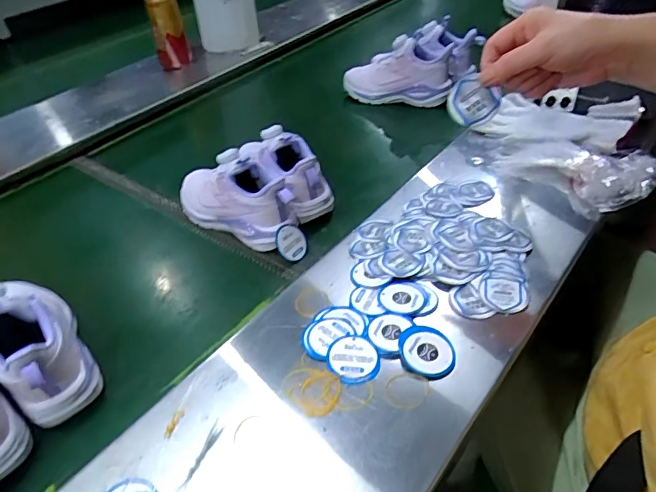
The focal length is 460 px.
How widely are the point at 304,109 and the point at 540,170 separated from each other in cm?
80.4

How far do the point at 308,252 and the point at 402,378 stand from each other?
24.2 centimetres

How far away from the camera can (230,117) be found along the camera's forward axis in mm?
1156

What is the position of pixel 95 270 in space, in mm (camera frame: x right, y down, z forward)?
(-400, 44, 772)

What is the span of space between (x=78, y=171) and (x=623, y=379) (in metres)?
0.838

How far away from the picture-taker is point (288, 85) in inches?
49.30

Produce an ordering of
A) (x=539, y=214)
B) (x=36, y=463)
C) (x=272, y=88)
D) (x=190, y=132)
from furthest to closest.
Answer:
(x=272, y=88)
(x=190, y=132)
(x=539, y=214)
(x=36, y=463)

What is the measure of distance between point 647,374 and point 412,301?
8.64 inches

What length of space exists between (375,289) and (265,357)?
0.460ft

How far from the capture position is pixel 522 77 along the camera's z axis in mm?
467

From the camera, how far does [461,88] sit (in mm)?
479

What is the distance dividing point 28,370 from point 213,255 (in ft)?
0.981

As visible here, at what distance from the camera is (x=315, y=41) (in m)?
1.303

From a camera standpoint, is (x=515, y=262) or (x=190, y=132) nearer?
(x=515, y=262)

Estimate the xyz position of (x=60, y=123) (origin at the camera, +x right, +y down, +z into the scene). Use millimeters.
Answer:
(-560, -254, 968)

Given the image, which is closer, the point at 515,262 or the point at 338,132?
the point at 515,262

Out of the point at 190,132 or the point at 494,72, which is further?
the point at 190,132

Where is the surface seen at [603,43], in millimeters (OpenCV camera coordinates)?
(232, -169, 423)

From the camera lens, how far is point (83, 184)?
30.31 inches

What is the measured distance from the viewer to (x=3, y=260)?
73.1 centimetres

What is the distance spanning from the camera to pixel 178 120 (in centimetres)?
103.9

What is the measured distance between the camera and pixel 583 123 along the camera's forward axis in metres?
0.710

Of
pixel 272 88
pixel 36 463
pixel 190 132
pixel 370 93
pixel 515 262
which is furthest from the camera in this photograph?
pixel 272 88
